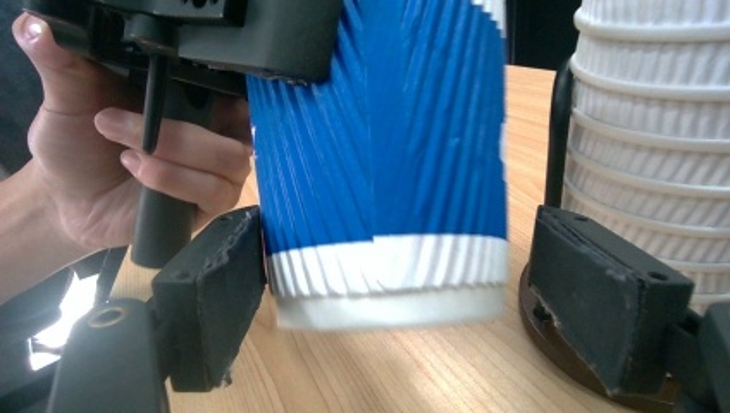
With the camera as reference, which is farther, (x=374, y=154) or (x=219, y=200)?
(x=219, y=200)

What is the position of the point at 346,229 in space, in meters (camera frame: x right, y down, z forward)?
(-0.003, 0.005, 0.080)

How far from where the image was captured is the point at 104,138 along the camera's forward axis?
6.15 inches

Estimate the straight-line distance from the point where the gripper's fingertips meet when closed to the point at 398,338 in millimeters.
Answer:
116

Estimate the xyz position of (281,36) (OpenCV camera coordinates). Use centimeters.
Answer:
(-1.6, -3.3, 7.1)

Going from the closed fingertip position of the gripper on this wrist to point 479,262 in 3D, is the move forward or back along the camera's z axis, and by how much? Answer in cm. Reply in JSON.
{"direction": "back", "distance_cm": 3.1}

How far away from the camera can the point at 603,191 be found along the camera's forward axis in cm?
13.3

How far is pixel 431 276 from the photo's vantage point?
0.258 ft

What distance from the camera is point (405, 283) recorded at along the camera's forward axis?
0.257 feet

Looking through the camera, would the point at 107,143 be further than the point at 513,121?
No

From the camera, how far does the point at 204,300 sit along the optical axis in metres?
0.064

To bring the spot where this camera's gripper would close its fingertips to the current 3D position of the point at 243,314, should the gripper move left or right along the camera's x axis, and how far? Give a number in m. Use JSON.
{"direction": "left", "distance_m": 0.034}

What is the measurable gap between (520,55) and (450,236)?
1.610 m

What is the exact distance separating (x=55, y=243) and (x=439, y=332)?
203 mm

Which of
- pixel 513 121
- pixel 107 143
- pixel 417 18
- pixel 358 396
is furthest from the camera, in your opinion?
pixel 513 121

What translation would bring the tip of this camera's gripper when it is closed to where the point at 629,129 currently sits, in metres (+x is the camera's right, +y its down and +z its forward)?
(0.074, -0.032, 0.003)

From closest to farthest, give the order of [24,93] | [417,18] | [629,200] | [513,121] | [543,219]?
1. [417,18]
2. [543,219]
3. [629,200]
4. [513,121]
5. [24,93]

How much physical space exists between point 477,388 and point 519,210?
149mm

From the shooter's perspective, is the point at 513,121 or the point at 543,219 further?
the point at 513,121

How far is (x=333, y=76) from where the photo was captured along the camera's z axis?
7.6cm

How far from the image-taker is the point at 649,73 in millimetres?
105

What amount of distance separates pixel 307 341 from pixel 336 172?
6.49 inches

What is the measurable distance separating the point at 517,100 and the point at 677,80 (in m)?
0.392

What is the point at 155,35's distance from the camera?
85 mm

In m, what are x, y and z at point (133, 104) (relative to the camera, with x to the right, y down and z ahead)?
(-0.098, -0.044, 0.158)

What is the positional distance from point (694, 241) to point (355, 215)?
0.116 metres

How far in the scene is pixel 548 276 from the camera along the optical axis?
89 mm
